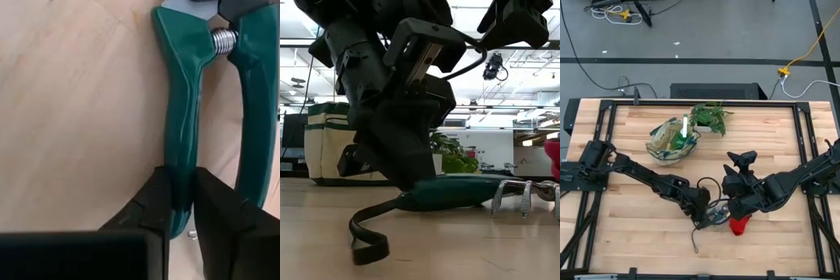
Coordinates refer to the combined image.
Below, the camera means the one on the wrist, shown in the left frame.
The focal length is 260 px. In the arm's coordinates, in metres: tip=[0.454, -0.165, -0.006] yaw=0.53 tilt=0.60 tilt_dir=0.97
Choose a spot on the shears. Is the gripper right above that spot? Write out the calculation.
Shears: pixel (179, 163)
Going straight down, the gripper lands at: (182, 181)
Error right in the picture ≈ -0.012 m
Error up in the picture ≈ 0.012 m
Picture right, in the arm's axes = (cos(yaw), sin(yaw)) = (cos(0.53), sin(0.53)) = (0.863, 0.506)
Picture up, in the arm's axes = (-sin(yaw), cos(yaw)) = (-0.506, 0.863)
Move = error right × picture right + error up × picture up = -0.012 × (0.863, 0.506) + 0.012 × (-0.506, 0.863) = (-0.016, 0.004) m
Goal = tip + move = (0.454, -0.165) + (-0.016, 0.004) = (0.438, -0.161) m
Length of the move = √((-0.016)² + 0.004²) = 0.016 m
Lined up (within 0.02 m)? 0.016 < 0.02, so yes
